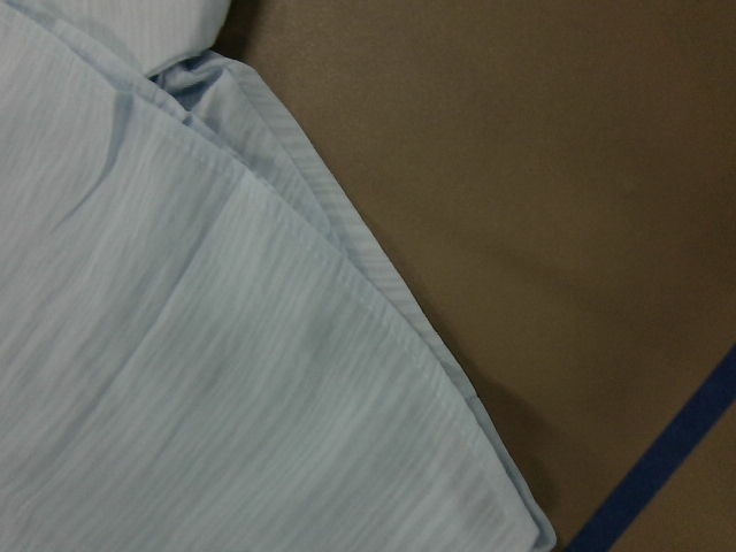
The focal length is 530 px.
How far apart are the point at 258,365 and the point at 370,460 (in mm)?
53

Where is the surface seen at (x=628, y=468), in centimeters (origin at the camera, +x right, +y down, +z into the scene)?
(8.1, 6.1, 16.7)

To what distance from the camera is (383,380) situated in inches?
7.18

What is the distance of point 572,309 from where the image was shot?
17.4 centimetres

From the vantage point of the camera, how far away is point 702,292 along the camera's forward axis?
165 mm

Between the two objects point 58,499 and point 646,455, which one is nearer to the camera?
point 646,455

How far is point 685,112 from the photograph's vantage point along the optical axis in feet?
0.557

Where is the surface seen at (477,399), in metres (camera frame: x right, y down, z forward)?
(0.036, 0.042, 0.179)

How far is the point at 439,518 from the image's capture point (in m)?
0.174

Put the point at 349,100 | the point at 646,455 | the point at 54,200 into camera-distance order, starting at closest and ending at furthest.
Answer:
1. the point at 646,455
2. the point at 349,100
3. the point at 54,200

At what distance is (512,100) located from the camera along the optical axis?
182 mm

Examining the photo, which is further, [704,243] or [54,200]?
[54,200]

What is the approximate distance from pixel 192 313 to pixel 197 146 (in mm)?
63

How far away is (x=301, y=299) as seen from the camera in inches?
7.53

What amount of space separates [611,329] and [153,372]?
0.538 ft

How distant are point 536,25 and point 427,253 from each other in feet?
0.283

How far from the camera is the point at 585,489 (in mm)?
169

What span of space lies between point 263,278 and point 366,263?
3.9 centimetres

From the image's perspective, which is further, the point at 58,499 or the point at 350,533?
the point at 58,499

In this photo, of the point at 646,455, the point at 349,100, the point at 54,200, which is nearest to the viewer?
the point at 646,455

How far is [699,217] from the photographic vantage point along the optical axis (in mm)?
167

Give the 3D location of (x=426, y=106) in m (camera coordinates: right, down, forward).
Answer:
(0.020, -0.060, 0.189)
